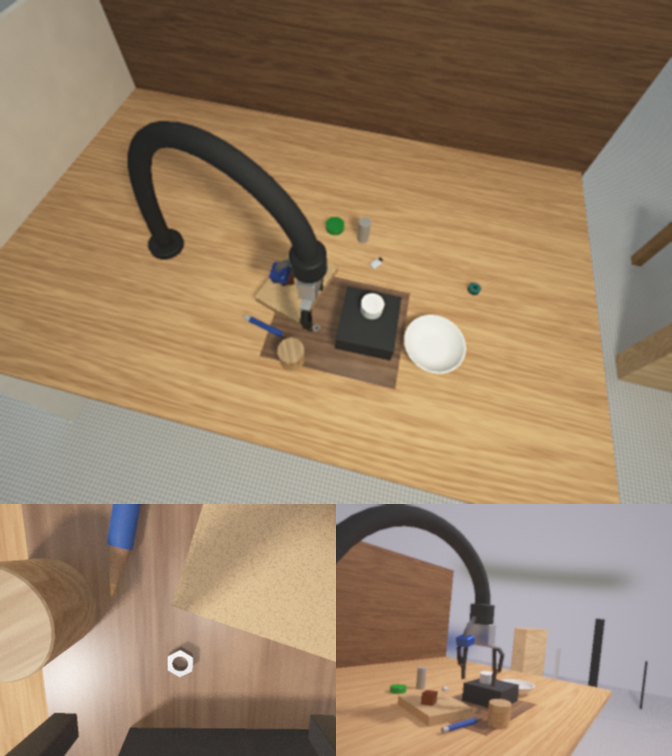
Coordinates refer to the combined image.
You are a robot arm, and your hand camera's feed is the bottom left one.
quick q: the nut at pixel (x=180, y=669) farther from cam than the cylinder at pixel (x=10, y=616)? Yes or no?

Yes

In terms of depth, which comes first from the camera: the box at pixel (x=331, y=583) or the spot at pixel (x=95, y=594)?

The box at pixel (x=331, y=583)

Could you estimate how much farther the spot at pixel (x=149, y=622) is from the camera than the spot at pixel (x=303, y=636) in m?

Approximately 0.036 m

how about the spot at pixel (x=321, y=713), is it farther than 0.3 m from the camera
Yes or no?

No

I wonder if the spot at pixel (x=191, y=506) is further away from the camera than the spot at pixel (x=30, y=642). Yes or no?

Yes

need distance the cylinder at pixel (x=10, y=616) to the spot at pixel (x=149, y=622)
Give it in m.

Approximately 0.081 m

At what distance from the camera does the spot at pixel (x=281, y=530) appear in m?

Approximately 0.155 m

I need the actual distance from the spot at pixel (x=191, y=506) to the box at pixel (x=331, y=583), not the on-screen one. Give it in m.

Approximately 0.092 m

